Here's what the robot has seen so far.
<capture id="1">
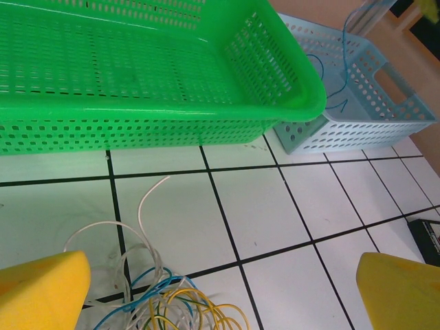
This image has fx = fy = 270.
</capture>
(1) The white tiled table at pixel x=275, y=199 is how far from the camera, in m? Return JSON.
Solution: {"value_m": 0.313}
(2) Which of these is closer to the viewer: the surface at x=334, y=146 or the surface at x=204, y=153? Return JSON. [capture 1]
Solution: {"value": "surface at x=204, y=153"}
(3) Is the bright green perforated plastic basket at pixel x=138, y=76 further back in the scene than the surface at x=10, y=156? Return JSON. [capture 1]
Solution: {"value": true}
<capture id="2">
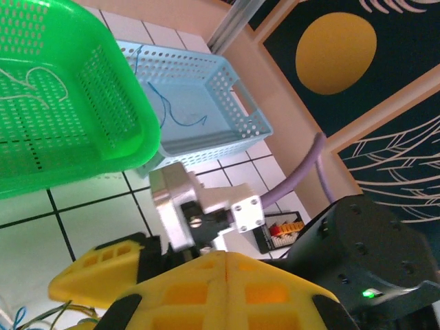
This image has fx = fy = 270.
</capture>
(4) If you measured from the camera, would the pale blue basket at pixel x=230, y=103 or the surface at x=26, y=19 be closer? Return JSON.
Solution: {"value": "surface at x=26, y=19"}
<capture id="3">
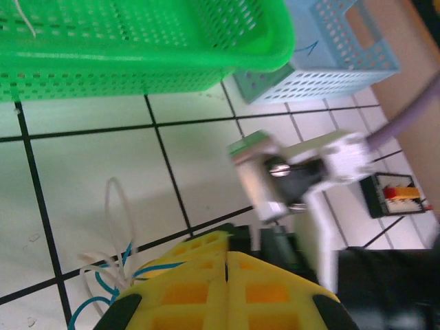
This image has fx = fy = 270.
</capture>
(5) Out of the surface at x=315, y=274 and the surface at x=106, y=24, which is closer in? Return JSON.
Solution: {"value": "surface at x=315, y=274"}
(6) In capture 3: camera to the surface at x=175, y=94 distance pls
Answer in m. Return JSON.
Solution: {"value_m": 0.274}
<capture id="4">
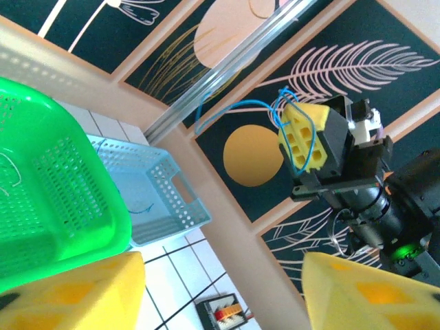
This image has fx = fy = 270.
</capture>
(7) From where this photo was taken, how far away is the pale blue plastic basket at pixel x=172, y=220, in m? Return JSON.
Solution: {"value_m": 0.641}
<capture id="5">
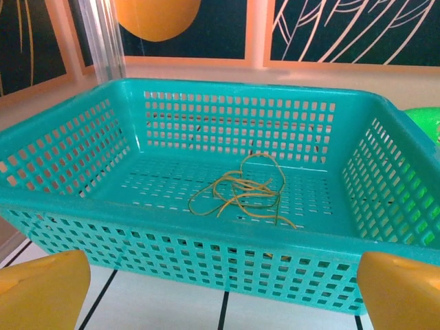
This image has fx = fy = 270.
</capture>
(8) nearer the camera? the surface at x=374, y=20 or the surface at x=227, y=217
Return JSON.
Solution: {"value": "surface at x=227, y=217"}
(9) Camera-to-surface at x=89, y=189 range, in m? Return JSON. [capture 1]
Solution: {"value_m": 0.231}
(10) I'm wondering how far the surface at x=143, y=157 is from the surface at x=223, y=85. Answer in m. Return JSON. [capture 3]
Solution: {"value_m": 0.140}
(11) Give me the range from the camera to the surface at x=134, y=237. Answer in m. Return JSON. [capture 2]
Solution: {"value_m": 0.207}
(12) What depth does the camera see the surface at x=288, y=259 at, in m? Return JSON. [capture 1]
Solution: {"value_m": 0.277}
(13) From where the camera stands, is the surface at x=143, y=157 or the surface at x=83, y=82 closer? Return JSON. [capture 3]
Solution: {"value": "surface at x=83, y=82"}
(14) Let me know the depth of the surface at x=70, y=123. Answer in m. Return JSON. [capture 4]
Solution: {"value_m": 0.399}
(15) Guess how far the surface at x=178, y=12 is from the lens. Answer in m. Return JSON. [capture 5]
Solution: {"value_m": 0.433}
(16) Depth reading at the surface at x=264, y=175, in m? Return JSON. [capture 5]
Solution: {"value_m": 0.354}
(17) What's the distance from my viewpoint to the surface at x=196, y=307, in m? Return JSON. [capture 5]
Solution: {"value_m": 0.208}
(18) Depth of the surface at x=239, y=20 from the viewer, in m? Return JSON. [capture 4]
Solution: {"value_m": 0.701}
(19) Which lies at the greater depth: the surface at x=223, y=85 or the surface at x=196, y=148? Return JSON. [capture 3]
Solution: {"value": "surface at x=223, y=85"}
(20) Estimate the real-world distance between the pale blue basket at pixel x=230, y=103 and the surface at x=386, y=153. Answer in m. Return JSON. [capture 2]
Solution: {"value_m": 0.351}
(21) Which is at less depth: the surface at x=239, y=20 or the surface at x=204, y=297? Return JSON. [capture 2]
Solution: {"value": "surface at x=204, y=297"}
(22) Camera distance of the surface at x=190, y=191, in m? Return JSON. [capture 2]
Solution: {"value_m": 0.145}
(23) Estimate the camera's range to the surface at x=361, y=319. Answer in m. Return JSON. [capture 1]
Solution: {"value_m": 0.274}
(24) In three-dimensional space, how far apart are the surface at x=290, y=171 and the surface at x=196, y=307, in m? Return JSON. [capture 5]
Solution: {"value_m": 0.216}
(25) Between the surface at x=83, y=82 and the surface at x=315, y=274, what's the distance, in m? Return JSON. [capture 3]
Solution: {"value_m": 0.179}
